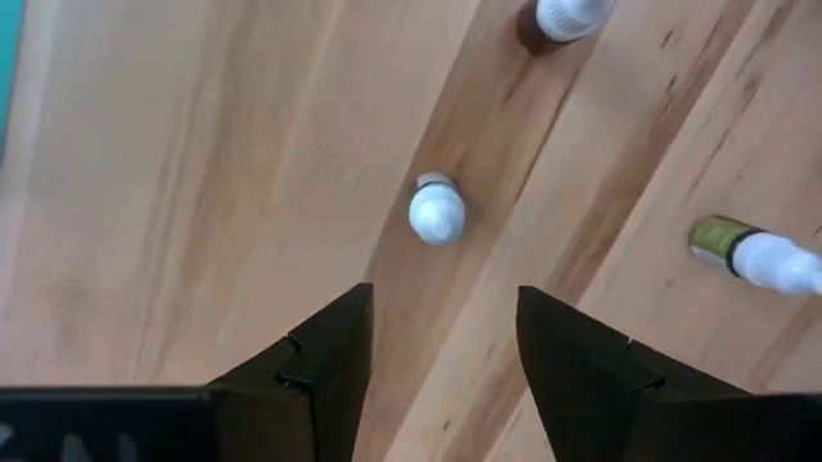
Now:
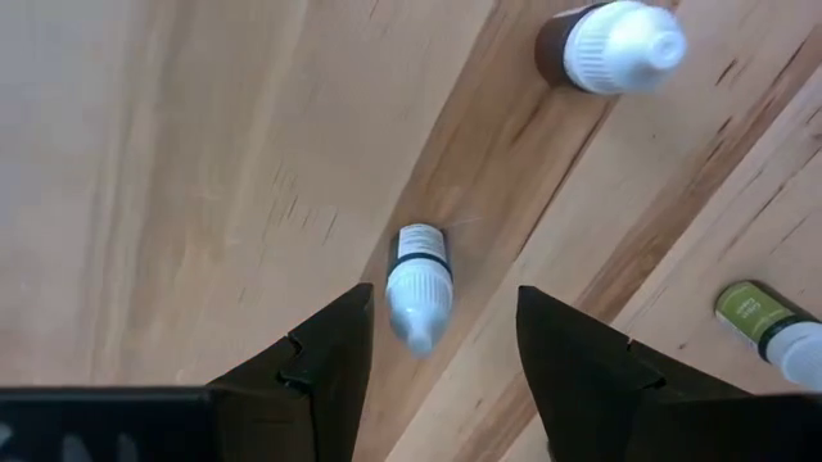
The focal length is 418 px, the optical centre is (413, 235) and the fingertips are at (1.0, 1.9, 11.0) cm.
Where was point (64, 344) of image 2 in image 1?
[123, 300]
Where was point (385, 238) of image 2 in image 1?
[405, 187]
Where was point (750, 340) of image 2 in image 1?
[719, 259]
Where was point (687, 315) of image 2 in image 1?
[668, 252]
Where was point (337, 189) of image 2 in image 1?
[364, 147]
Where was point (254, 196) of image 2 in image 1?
[297, 158]
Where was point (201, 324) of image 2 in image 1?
[244, 277]
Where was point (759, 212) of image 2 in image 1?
[712, 156]
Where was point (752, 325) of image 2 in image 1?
[717, 245]
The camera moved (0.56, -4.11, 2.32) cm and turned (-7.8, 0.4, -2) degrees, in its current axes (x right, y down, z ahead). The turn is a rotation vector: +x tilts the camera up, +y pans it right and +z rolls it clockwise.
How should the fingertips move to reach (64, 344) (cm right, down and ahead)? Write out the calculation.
Same point in image 1: (123, 300)
Lens distortion: small
Without the rotation = (123, 300) rotated by (7.8, -0.4, 2) degrees = (121, 233)
Shift in y = 233 - 344 = -111 px
Pixels from centre = 233 - 235 = -2 px
Depth = (focal length × move down - pixels from centre × move ahead) / shift = (418 × (-4.11) - (-2) × 2.32) / (-111) = (-1717.98 - (-4.64)) / (-111) = -1713.34 / (-111) = 15.4 cm
Right of the camera ≈ -13.1 cm
Down from the camera ≈ 4.1 cm
Offset = (right, down, depth) - fingertips = (-13.1, 4.1, 15.4) - (1.0, 1.9, 11.0) = (-14.1, 2.2, 4.4) cm
Between the fingers? no
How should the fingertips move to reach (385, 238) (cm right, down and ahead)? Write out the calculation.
Same point in image 1: (405, 187)
Lens distortion: small
Without the rotation = (405, 187) rotated by (7.8, -0.4, 2) degrees = (405, 128)
Shift in y = 128 - 238 = -110 px
Pixels from centre = 128 - 235 = -107 px
Depth = (focal length × move down - pixels from centre × move ahead) / shift = (418 × (-4.11) - (-107) × 2.32) / (-110) = (-1717.98 - (-248.24)) / (-110) = -1469.74 / (-110) = 13.4 cm
Right of the camera = (x - centre x) × depth / focal length = (385 - 413) × 13.4 / 418 = -0.9 cm
Down from the camera = (y - centre y) × depth / focal length = (238 - 235) × 13.4 / 418 = 0.1 cm
Offset = (right, down, depth) - fingertips = (-0.9, 0.1, 13.4) - (1.0, 1.9, 11.0) = (-1.9, -1.8, 2.4) cm
Between the fingers? no
